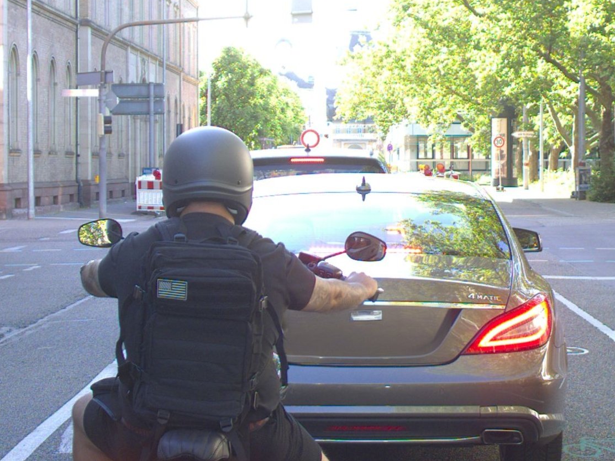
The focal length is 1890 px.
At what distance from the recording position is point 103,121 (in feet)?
200

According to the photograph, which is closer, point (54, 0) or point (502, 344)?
point (502, 344)

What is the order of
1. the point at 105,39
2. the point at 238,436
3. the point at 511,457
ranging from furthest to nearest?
the point at 105,39, the point at 511,457, the point at 238,436

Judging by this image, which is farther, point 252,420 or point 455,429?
point 455,429

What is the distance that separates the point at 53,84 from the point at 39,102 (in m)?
2.76

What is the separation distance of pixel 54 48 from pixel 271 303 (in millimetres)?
49318

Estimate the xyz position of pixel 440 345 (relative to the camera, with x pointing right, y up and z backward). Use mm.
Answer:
(563, -482, -8011)

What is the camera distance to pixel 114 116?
63.7m

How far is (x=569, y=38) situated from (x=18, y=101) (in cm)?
2703

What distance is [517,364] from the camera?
7978 millimetres

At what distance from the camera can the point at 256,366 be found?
16.3ft

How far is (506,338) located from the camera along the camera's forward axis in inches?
314

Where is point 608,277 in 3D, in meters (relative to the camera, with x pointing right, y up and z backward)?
(3.99, -0.62, -24.98)

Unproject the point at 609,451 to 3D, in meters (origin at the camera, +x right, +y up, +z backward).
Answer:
(1.59, -1.16, -9.93)

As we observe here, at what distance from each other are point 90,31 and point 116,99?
14.0ft

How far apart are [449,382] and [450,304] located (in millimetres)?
333

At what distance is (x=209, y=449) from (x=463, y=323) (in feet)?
10.8

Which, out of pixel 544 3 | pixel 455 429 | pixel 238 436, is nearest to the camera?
pixel 238 436

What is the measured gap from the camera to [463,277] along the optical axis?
8008mm

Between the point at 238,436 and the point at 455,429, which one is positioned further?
the point at 455,429

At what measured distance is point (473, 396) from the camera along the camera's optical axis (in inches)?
309

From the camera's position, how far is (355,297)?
18.1 ft

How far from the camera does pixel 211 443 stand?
16.2 feet
